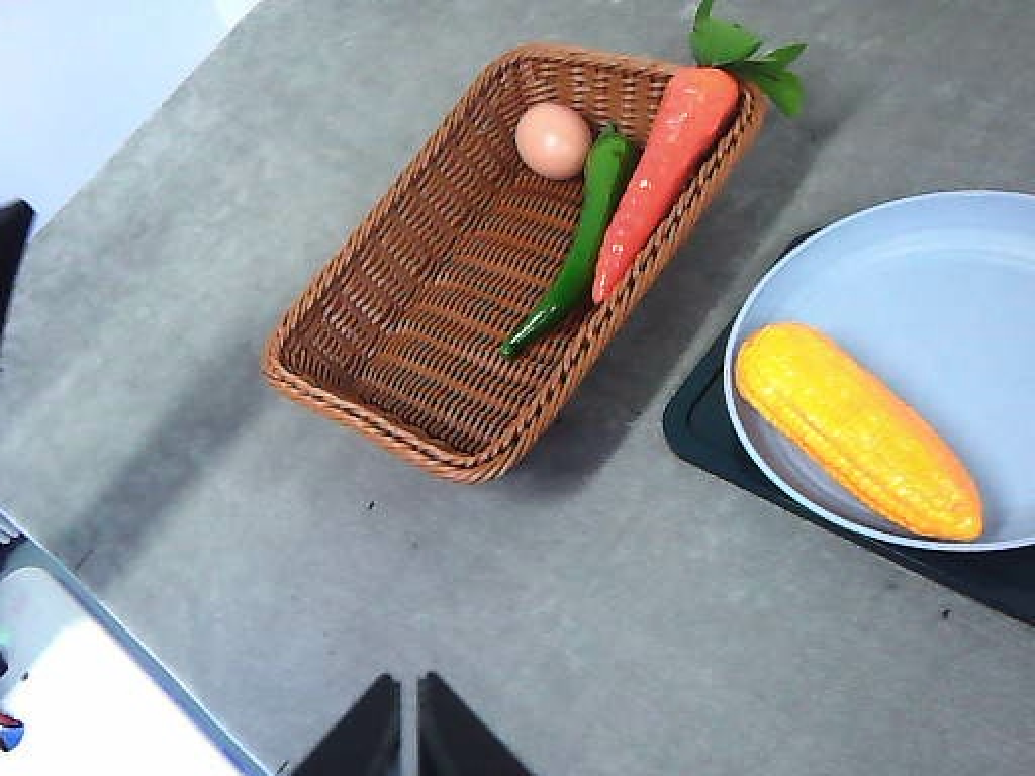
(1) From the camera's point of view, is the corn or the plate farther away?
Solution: The plate.
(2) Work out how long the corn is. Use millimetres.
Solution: 134 mm.
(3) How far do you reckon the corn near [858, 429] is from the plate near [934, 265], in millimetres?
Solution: 130 mm.
